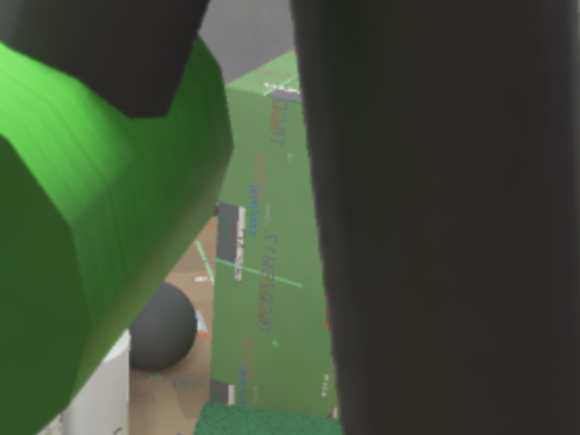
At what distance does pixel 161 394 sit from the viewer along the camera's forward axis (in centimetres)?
89.3

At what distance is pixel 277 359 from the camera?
842 millimetres

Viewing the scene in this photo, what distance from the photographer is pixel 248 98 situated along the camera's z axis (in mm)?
792

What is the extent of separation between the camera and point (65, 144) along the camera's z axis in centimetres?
25.9

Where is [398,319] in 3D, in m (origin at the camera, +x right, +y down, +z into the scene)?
(0.024, 0.023, 0.347)

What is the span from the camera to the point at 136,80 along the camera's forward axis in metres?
0.281

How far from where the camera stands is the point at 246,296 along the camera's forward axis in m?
0.838

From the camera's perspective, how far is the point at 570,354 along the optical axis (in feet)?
1.174

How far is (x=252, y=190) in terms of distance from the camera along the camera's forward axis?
81.1 cm

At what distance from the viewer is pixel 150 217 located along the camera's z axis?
0.932 ft
